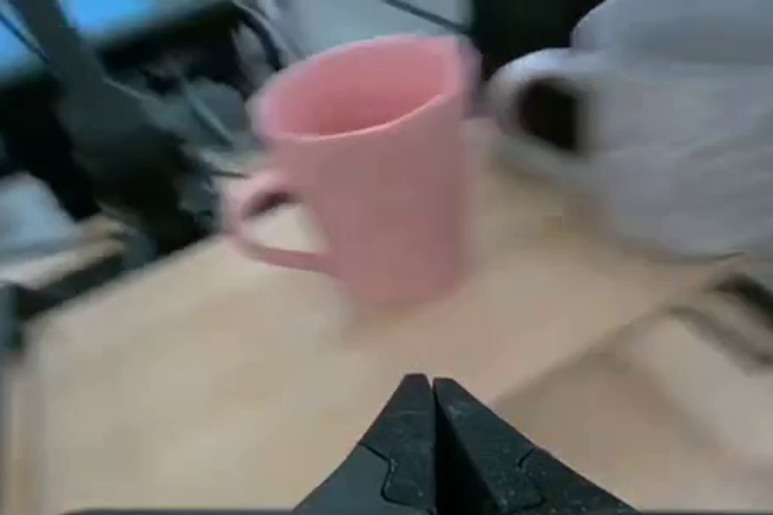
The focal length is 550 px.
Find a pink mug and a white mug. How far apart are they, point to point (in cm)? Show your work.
Pink mug: pixel (370, 162), depth ~ 20.1 cm
White mug: pixel (713, 83), depth ~ 18.8 cm
Difference in the image plane ~ 12.1 cm
Depth difference = 20.1 - 18.8 = 1.3 cm
Distance = sqrt(difference in the image plane**2 + depth difference**2) = sqrt(12.1**2 + 1.3**2) = 12.2 cm
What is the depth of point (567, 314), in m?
0.24
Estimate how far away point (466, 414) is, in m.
0.09
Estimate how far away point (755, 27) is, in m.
0.24
